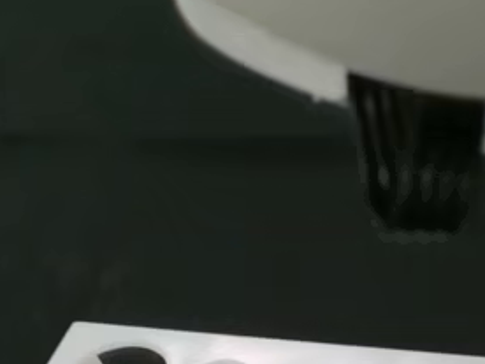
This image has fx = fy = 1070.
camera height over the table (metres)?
around 0.286 m
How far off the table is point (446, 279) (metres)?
around 0.000 m
